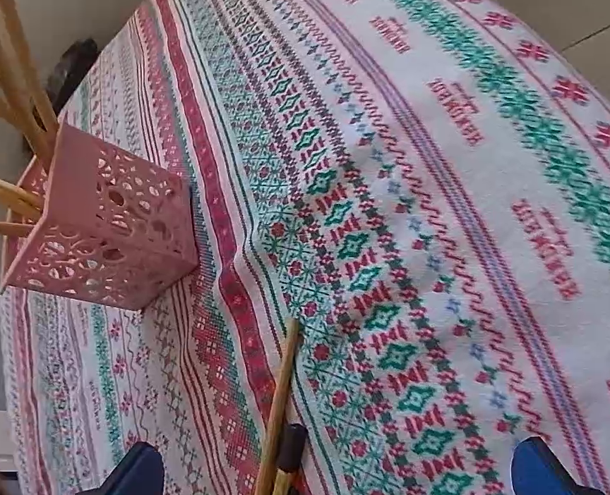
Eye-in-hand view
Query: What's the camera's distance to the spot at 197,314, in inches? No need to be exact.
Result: roughly 9 inches
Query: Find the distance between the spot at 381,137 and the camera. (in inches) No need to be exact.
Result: roughly 8 inches
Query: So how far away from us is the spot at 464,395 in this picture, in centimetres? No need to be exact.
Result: roughly 14 centimetres
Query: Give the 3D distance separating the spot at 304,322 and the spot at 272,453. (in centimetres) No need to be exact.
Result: roughly 6 centimetres
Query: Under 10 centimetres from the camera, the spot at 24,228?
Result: no
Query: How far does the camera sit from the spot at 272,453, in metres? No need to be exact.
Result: roughly 0.18 metres
